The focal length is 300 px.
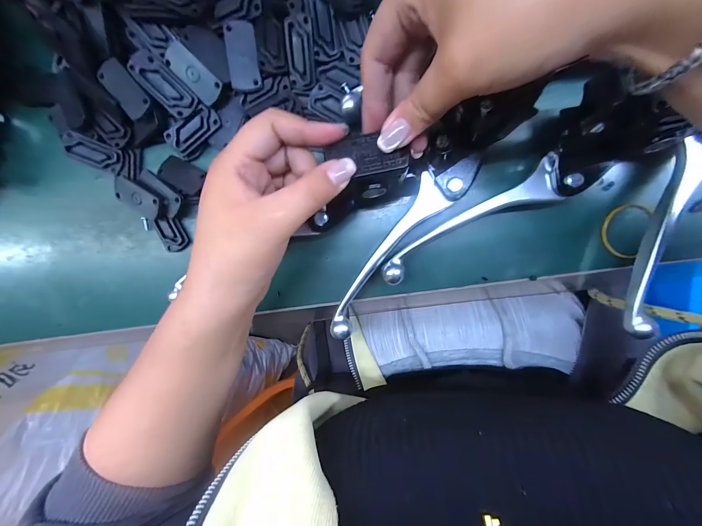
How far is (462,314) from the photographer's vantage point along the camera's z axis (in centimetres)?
27.8

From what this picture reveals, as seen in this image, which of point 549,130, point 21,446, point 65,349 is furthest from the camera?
point 65,349

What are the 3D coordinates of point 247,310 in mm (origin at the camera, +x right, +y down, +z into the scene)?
(-69, 32, 200)

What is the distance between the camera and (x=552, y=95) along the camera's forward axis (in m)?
0.233

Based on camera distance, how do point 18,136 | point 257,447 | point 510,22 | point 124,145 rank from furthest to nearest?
point 18,136
point 124,145
point 257,447
point 510,22

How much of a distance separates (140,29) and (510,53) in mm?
270

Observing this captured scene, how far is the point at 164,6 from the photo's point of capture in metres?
0.219

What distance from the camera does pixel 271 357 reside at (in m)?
0.986

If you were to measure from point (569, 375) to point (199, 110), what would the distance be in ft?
1.267

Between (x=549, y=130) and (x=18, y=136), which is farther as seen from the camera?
(x=18, y=136)

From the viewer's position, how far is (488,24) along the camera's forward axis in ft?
0.379

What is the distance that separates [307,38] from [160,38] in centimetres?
11.7

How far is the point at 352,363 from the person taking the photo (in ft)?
0.986

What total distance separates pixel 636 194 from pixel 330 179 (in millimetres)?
254

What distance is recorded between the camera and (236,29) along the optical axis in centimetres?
23.1

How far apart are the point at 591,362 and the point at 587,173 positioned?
158mm

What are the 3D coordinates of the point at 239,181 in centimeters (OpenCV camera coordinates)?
(-6.5, -4.7, 17.4)

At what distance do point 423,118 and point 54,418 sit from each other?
0.624 m

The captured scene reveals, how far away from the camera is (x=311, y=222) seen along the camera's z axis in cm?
23.3

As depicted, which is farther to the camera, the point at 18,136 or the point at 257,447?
the point at 18,136

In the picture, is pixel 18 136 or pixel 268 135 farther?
pixel 18 136

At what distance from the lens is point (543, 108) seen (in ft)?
0.777

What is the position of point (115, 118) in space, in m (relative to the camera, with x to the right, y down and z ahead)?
(-0.199, -0.122, 0.252)
